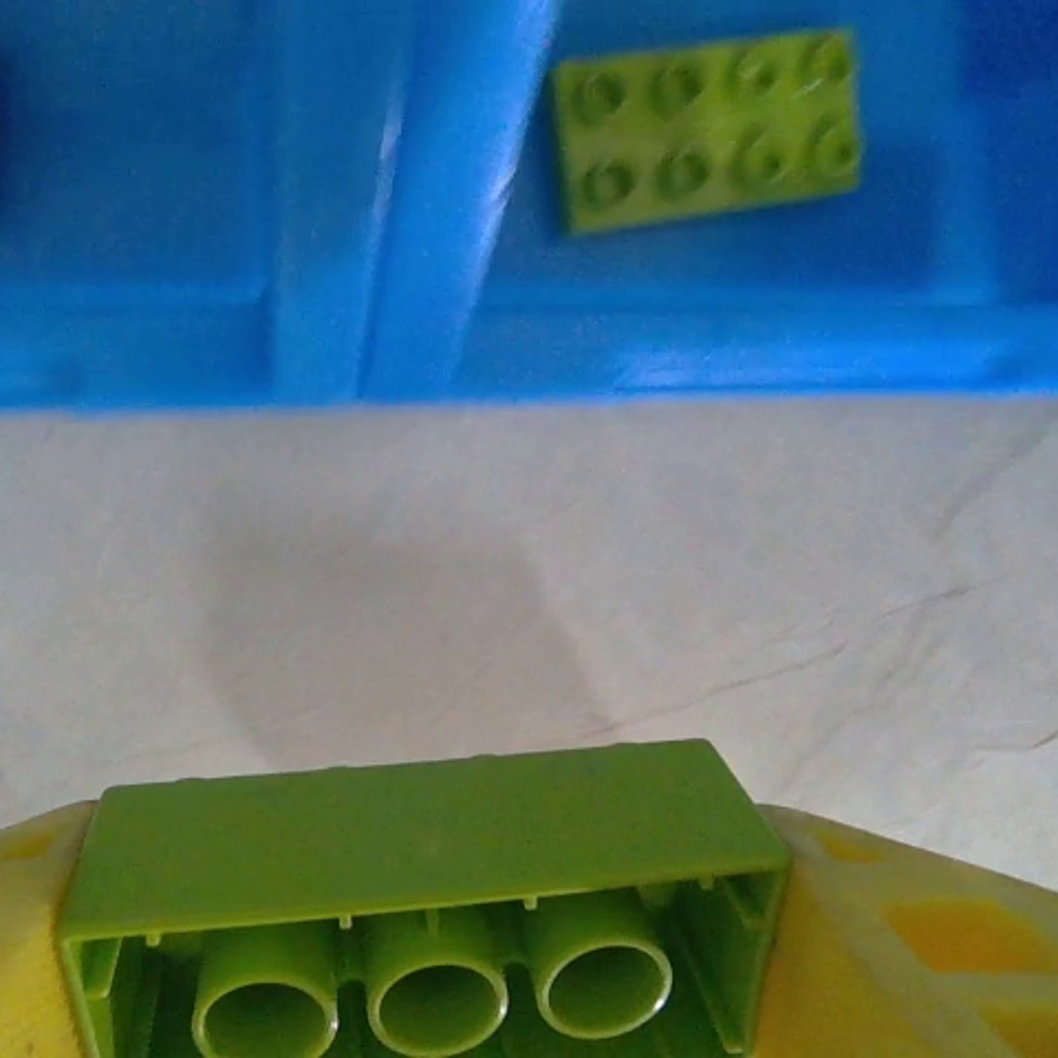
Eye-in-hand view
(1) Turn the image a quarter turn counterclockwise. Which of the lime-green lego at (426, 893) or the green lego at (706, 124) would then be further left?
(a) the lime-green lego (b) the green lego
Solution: (b) the green lego
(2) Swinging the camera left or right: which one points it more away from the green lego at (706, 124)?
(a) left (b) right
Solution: (a) left
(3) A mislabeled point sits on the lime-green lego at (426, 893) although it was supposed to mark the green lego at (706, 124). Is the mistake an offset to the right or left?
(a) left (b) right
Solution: (a) left
